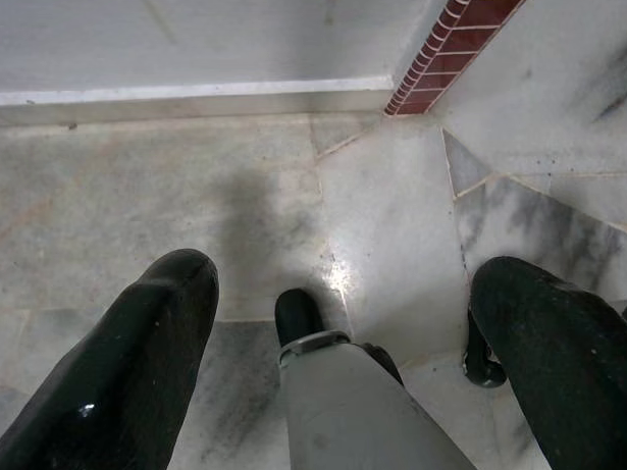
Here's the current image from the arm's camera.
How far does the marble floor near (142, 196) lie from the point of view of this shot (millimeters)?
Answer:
The camera is 648 mm from the marble floor near (142, 196).
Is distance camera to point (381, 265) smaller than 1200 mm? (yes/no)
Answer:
yes
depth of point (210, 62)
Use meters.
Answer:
Maybe 0.495 m.
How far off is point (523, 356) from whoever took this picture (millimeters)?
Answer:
It's 83 mm away.
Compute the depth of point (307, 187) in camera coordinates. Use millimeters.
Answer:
It's roughly 655 mm from the lens.
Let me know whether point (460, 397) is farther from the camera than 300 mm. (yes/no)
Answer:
yes
